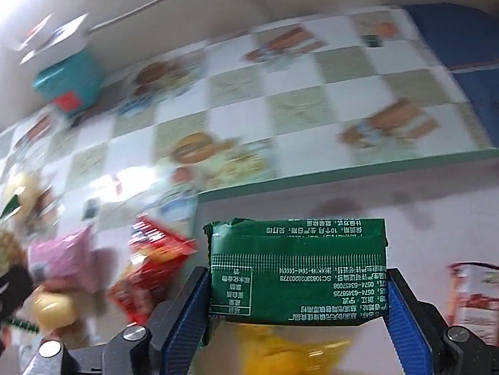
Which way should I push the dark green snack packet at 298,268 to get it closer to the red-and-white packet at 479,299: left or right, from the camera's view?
right
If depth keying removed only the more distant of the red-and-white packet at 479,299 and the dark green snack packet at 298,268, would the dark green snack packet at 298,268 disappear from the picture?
no
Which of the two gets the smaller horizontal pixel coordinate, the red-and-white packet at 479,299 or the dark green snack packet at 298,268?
the dark green snack packet
